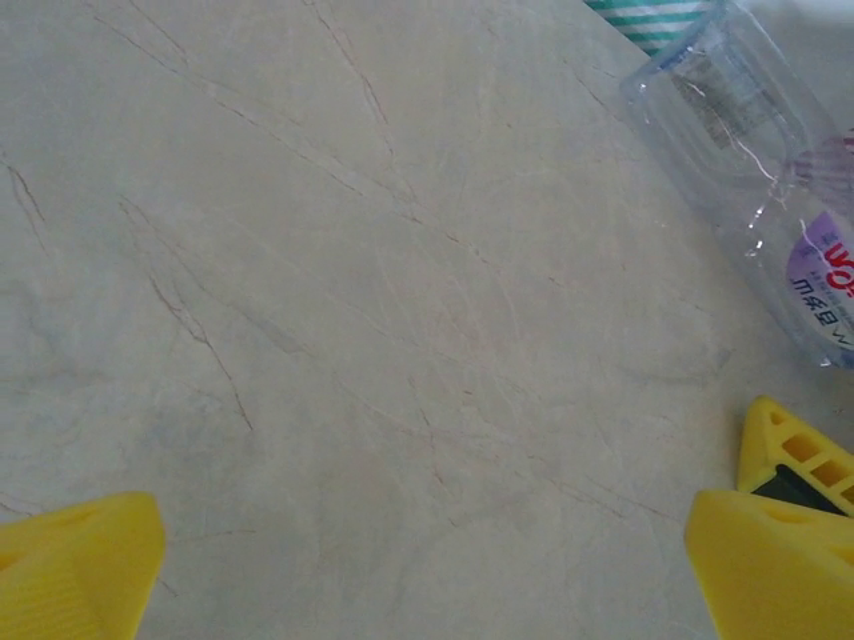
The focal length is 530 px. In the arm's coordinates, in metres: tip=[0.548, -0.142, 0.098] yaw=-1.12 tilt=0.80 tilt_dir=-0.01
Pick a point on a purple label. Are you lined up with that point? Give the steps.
Purple label: pixel (819, 272)
Going straight down, the gripper lands at: (323, 493)
Error right in the image ≈ 0.207 m
Error up in the image ≈ 0.085 m
Image right, in the arm's axes = (cos(yaw), sin(yaw)) = (cos(-1.12), sin(-1.12)) = (0.436, -0.900)
Image up, in the arm's axes = (-sin(yaw), cos(yaw)) = (0.900, 0.436)
Move = error right × image right + error up × image up = 0.207 × (0.436, -0.900) + 0.085 × (0.900, 0.436) = (0.167, -0.149) m
Goal = tip + move = (0.548, -0.142) + (0.167, -0.149) = (0.715, -0.291) m
Length of the move = √(0.167² + (-0.149)²) = 0.224 m
Lined up (within 0.02 m)? 0.224 ≥ 0.02, so no
